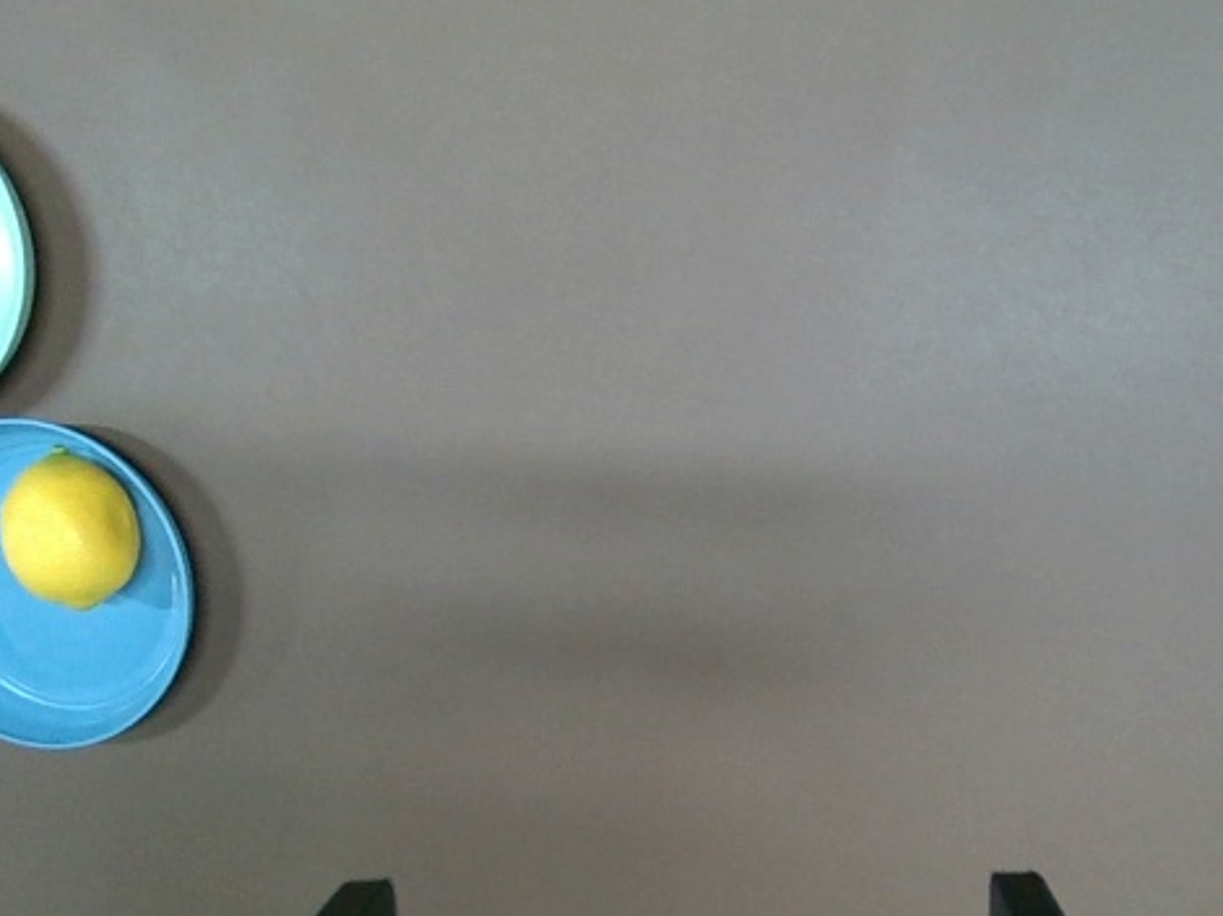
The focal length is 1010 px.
Q: check: width of the lemon < 13 cm?
A. Yes
B. No
A: A
Q: Estimate how far the blue plate at (120, 664) lies from the lemon at (71, 529) in the physical scene.
A. 10.0 cm
B. 20.2 cm
C. 40.6 cm
A: A
